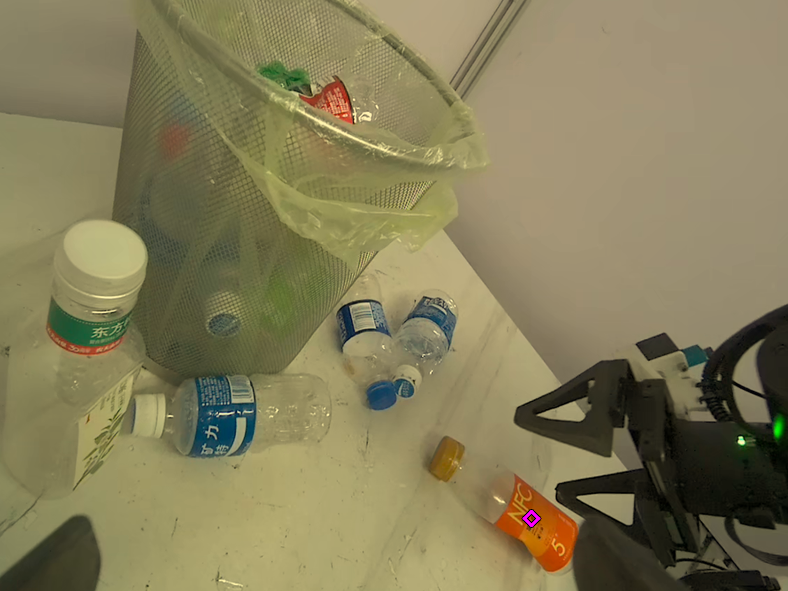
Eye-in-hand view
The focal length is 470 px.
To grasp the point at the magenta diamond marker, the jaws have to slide right.
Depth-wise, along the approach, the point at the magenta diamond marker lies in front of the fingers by ten inches.
